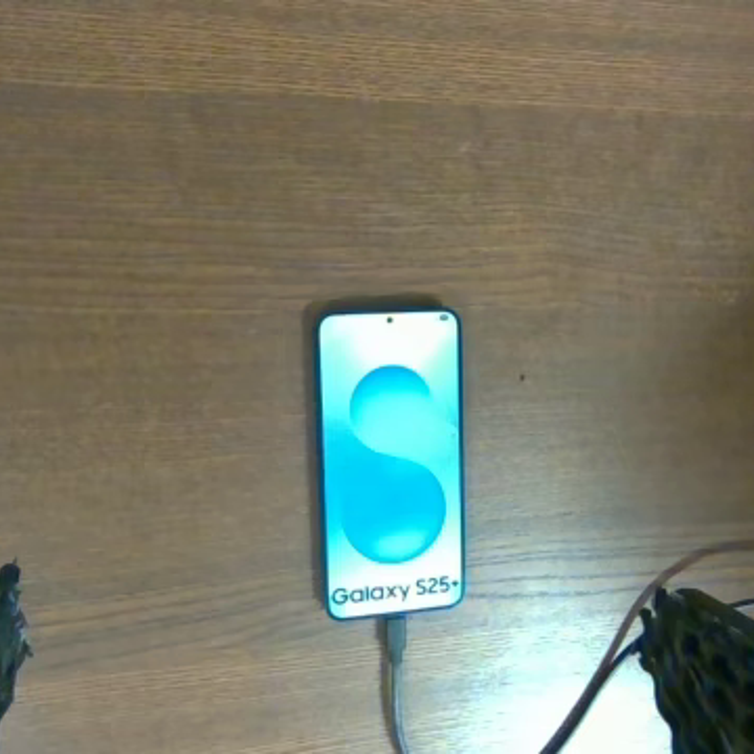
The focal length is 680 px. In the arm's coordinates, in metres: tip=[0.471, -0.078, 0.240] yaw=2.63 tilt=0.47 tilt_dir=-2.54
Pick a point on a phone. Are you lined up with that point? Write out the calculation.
Phone: pixel (390, 352)
Where the gripper would land: (234, 427)
Error right in the image ≈ 0.077 m
Error up in the image ≈ 0.037 m
Image right, in the arm's axes = (cos(yaw), sin(yaw)) = (cos(2.63), sin(2.63)) = (-0.872, 0.490)
Image up, in the arm's axes = (-sin(yaw), cos(yaw)) = (-0.490, -0.872)
Move = error right × image right + error up × image up = 0.077 × (-0.872, 0.490) + 0.037 × (-0.490, -0.872) = (-0.085, 0.005) m
Target = tip + move = (0.471, -0.078) + (-0.085, 0.005) = (0.386, -0.073) m
Length of the move = √((-0.085)² + 0.005²) = 0.085 m
Lined up (within 0.02 m)? 0.085 ≥ 0.02, so no
